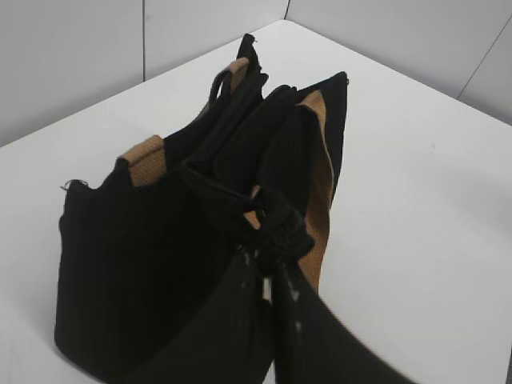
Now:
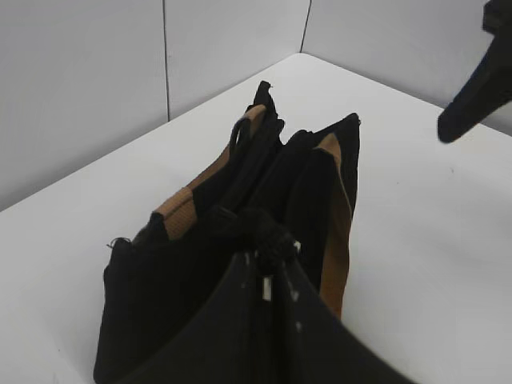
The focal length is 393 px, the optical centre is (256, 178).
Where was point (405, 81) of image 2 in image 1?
[390, 54]
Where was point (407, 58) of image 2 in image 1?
[394, 30]
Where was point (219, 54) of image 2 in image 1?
[200, 13]
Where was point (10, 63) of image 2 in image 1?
out of view
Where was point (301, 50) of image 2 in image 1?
[285, 17]
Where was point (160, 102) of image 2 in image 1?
[134, 60]
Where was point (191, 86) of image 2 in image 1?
[169, 46]
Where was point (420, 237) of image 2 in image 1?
[398, 209]
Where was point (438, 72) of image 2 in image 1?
[423, 46]
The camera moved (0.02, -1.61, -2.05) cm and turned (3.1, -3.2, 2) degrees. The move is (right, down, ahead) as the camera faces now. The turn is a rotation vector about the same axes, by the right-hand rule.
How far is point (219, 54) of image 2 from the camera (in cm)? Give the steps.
Match in image 1: (200, 13)
Lens distortion: small
Corrected for the turn = (200, 13) rotated by (-3.1, 3.2, -2) degrees = (218, 40)
Disparity in y = 40 − 54 = -14 px
Pixels from centre = 40 − 178 = -138 px
Depth = (focal length × move down − pixels from centre × move ahead) ÷ disparity = (393 × (-1.61) − (-138) × (-2.05)) ÷ (-14) = (-632.73 − 282.9) ÷ (-14) = -915.63 ÷ (-14) = 65.4 cm
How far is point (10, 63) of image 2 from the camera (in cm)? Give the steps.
Match in image 1: out of view, so can't triangulate
Estimated depth ≈ 39.4 cm
